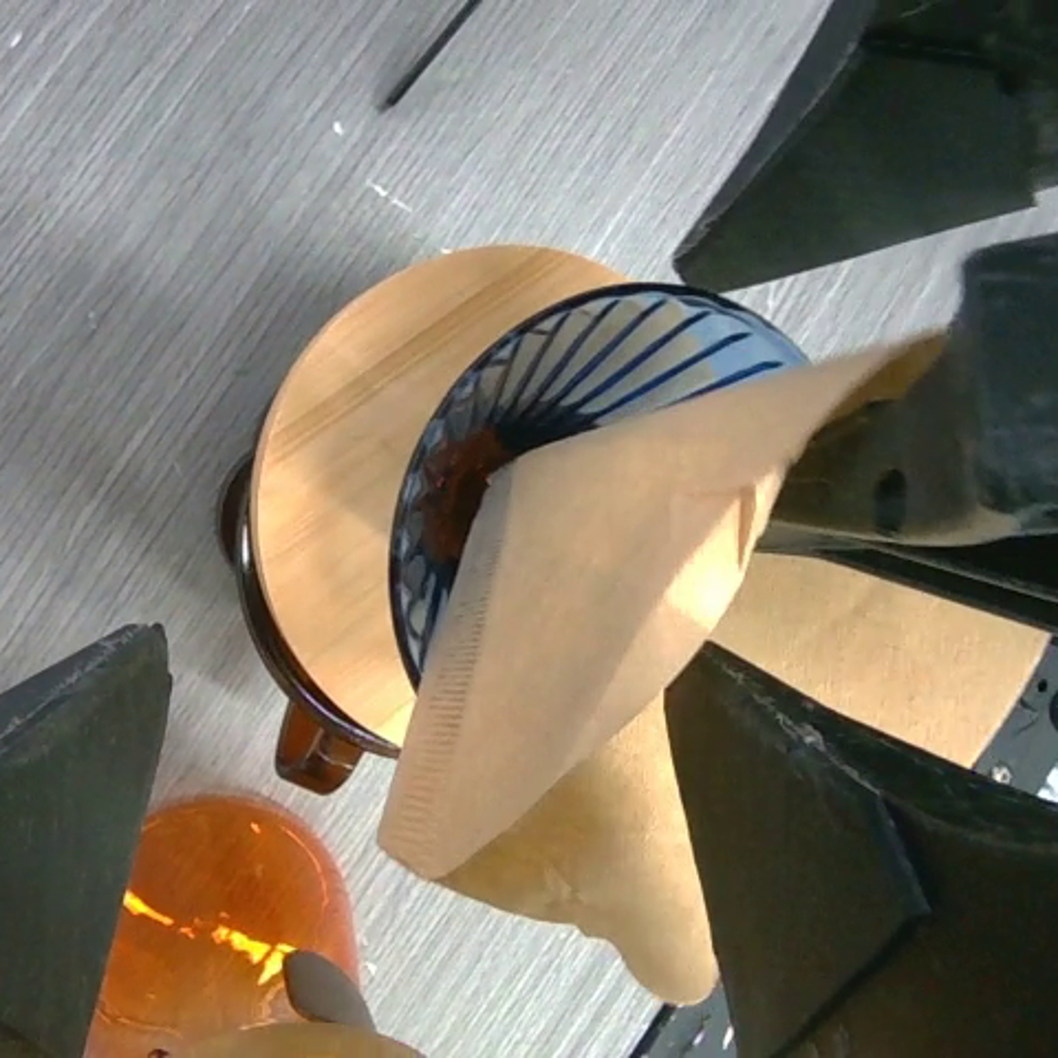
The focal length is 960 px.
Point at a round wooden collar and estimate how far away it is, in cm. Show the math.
Position in the image: (344, 497)
Endpoints: (280, 687), (495, 245)
Size in pixels = √((495 − 280)² + (687 − 245)²) = 492 px
Real size ≈ 11.1 cm
Distance = focal length × real size / size in pixels = 960 × 11.1 / 492 = 21.7 cm
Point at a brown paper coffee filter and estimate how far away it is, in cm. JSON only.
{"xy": [600, 598], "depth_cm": 12.9}
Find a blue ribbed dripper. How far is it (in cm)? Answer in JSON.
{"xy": [576, 375], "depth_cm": 17.6}
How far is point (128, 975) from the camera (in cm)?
29.2
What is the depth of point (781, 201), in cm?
16.9
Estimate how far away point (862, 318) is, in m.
0.360
